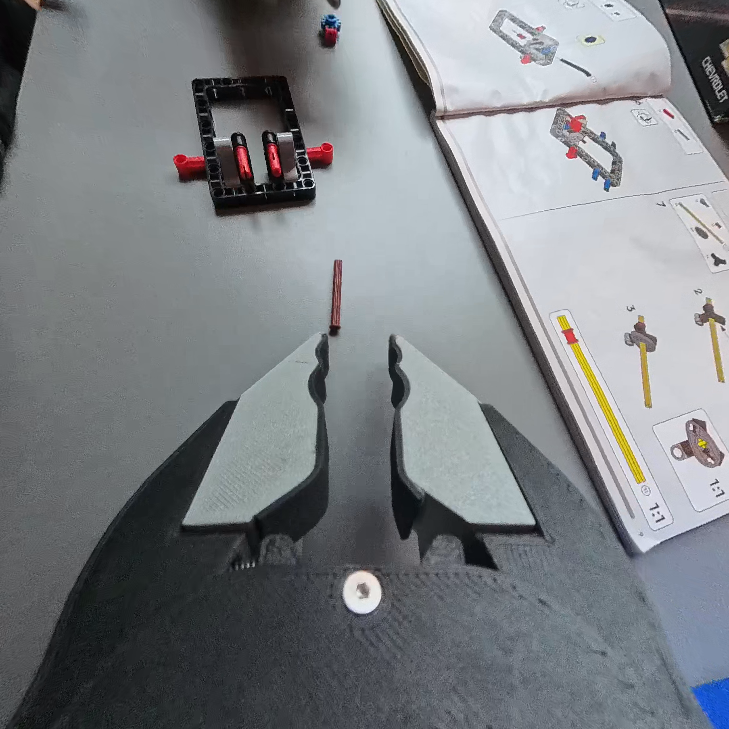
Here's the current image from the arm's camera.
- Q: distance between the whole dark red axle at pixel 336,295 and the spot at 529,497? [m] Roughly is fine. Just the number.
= 0.13
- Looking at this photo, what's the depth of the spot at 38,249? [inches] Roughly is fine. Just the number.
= 6
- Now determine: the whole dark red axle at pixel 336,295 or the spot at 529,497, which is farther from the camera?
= whole dark red axle at pixel 336,295
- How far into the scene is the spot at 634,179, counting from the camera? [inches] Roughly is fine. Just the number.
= 9
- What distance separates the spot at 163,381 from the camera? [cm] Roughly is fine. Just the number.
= 15
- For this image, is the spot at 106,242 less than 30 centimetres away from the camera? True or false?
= True
